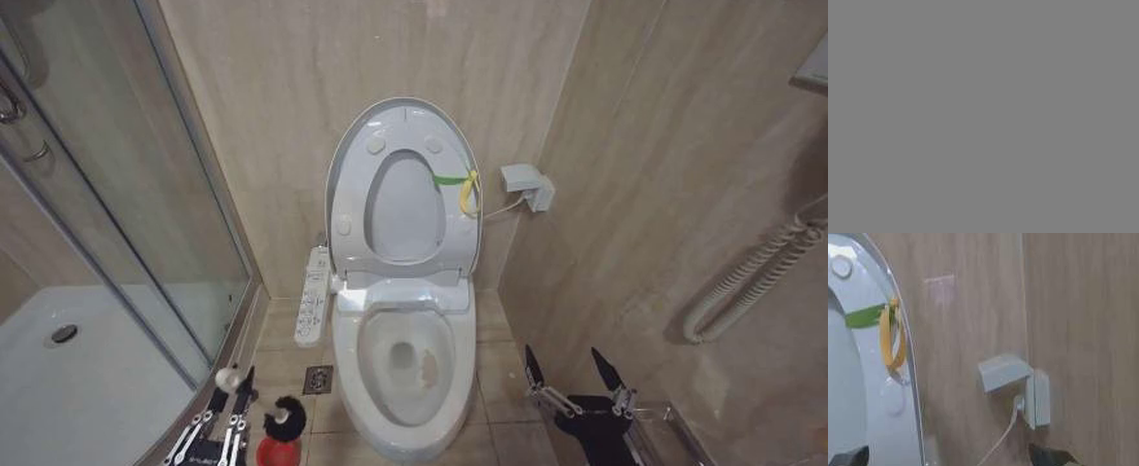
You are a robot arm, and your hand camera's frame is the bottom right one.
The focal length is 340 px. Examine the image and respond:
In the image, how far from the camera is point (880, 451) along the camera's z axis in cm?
53.7

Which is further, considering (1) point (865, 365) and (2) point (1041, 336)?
(2) point (1041, 336)

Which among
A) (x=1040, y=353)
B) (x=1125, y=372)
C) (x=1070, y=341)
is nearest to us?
(x=1125, y=372)

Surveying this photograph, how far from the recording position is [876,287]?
1.903 ft

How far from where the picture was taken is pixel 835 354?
60.3 cm

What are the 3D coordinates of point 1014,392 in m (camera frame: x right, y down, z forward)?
(0.084, 0.090, 0.967)

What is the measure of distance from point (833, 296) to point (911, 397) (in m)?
0.217

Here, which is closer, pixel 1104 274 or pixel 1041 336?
pixel 1104 274

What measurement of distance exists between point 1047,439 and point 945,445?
0.276 metres

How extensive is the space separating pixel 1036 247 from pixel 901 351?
44.0cm

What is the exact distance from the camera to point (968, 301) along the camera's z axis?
0.925 metres

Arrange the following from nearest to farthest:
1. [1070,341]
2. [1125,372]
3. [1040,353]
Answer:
[1125,372] < [1070,341] < [1040,353]

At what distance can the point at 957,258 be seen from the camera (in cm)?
91.2

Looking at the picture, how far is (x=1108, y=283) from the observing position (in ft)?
1.802

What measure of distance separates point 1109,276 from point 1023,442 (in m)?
0.505

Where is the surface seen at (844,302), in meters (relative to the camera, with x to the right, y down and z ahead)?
(-0.249, -0.064, 0.572)

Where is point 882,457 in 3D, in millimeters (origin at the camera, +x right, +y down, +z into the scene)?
(-168, 134, 537)

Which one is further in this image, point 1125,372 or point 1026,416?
point 1026,416

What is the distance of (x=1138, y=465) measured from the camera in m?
0.505

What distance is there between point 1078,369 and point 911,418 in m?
0.328

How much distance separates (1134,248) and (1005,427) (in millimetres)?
560

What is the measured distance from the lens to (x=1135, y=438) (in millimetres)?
508

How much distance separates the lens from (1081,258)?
0.627m
